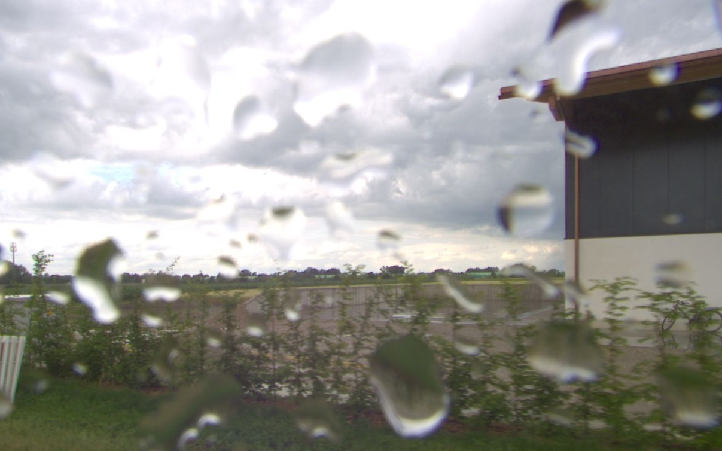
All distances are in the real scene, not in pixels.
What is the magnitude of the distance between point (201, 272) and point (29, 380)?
3.96 meters

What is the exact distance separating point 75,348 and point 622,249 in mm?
18135

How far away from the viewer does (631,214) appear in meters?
21.3

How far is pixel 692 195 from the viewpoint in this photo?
2070 centimetres

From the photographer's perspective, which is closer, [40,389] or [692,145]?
[40,389]

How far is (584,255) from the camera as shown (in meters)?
21.8

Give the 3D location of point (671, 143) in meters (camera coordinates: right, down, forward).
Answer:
(10.05, -2.49, 21.08)

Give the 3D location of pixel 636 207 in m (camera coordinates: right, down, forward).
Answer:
(9.16, -0.48, 21.33)

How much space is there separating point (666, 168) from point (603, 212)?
224cm

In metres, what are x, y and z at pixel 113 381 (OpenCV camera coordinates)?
(-4.25, 2.56, 9.46)

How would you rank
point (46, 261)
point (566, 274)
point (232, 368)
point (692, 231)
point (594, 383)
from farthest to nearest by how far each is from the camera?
point (566, 274), point (692, 231), point (46, 261), point (232, 368), point (594, 383)

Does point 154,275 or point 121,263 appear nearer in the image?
point 154,275

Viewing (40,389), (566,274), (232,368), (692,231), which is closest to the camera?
(232,368)

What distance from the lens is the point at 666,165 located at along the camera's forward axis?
2106 centimetres

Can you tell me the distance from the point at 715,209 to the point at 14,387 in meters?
20.6

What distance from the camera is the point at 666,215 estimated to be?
824 inches

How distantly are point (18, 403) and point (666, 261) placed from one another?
19729 millimetres

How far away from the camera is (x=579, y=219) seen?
2188cm

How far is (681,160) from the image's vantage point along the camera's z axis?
2090cm

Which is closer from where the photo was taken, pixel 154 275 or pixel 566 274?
pixel 154 275

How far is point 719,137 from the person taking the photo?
20543mm

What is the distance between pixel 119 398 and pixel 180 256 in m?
2.38

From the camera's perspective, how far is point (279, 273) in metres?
8.22
